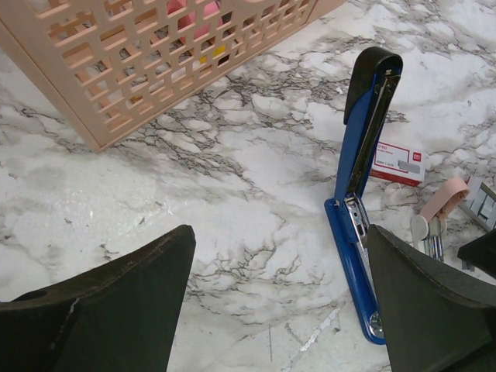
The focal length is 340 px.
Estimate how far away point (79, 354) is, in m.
0.069
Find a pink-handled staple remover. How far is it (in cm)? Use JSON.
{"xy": [428, 222], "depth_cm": 35.2}
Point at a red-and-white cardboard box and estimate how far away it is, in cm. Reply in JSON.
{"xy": [398, 167], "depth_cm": 36.0}
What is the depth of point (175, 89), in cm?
28.8
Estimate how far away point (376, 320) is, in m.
0.332
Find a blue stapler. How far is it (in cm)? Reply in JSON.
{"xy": [378, 65], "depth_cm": 22.2}
